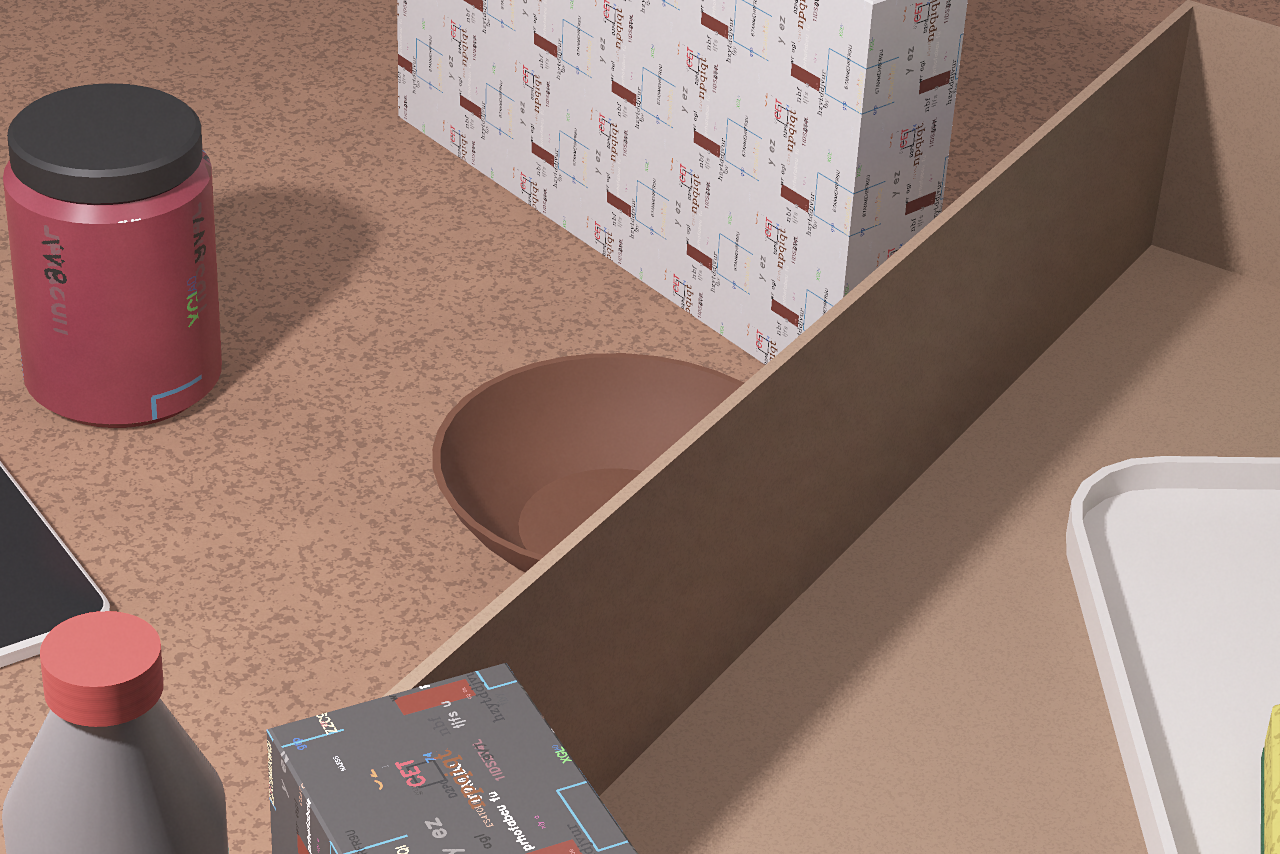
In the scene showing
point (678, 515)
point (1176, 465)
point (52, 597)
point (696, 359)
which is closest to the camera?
point (678, 515)

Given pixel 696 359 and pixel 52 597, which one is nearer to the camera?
pixel 52 597

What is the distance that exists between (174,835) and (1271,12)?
2.990ft

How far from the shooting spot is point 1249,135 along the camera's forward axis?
116.6cm

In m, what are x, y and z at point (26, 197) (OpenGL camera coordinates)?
(-0.229, 0.086, -1.022)

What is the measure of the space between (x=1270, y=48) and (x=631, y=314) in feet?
0.949

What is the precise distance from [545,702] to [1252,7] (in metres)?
0.747

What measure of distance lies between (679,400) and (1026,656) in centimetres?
17.6

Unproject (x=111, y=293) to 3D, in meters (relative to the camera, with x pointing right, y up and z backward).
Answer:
(-0.199, 0.050, -1.031)

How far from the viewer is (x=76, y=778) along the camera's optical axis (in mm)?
691

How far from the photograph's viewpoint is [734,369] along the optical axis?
3.695ft

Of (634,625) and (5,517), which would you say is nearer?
(634,625)

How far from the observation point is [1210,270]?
1.202 meters

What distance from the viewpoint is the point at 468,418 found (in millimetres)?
1033

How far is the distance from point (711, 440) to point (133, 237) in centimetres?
26.3

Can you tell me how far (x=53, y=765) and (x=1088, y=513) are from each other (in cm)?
47.7

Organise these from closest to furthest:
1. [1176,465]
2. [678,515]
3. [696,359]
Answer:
[678,515] < [1176,465] < [696,359]

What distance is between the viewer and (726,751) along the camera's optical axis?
3.042 feet

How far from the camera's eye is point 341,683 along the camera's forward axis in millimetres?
952

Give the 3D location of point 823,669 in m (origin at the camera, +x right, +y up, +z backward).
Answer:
(0.065, -0.086, -0.965)

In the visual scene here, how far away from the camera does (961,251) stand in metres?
1.018

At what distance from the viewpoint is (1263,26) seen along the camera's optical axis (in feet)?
3.737

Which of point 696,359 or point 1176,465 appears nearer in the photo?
point 1176,465
